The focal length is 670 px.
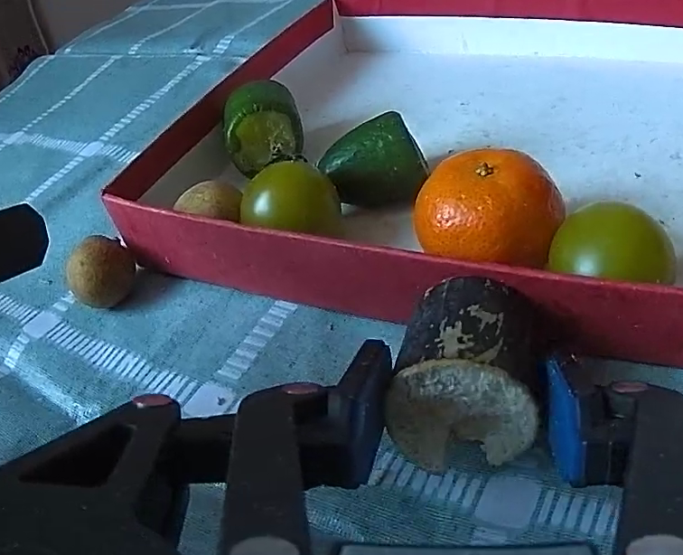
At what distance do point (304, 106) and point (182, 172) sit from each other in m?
0.079

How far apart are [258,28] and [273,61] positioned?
0.417 ft

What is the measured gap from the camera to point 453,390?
124 mm

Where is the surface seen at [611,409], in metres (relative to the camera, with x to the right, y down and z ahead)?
(0.039, 0.020, 0.093)

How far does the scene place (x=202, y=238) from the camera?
0.214 m

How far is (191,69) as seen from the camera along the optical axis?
0.399m

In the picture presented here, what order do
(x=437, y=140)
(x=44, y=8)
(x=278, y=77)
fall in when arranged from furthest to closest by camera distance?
(x=44, y=8) > (x=278, y=77) > (x=437, y=140)

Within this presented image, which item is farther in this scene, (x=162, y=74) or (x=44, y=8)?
(x=44, y=8)

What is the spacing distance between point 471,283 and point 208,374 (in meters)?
0.090

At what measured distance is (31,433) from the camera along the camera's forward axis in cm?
20.2

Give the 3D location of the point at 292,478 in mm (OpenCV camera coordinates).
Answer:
(-6, 23, 75)

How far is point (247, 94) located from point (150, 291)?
89 mm

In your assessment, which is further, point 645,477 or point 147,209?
point 147,209

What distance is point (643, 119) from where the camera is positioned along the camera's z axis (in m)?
0.248

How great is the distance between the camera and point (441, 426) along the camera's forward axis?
128mm

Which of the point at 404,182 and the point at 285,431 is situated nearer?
the point at 285,431

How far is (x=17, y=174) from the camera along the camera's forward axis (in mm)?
351

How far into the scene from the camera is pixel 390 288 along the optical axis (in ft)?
0.612

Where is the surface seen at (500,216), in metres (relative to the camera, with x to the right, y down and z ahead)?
(0.043, -0.016, 0.179)

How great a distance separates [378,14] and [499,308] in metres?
0.240

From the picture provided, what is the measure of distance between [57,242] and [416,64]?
19.4cm

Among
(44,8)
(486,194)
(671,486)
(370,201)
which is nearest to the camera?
(671,486)

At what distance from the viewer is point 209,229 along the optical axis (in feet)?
0.681
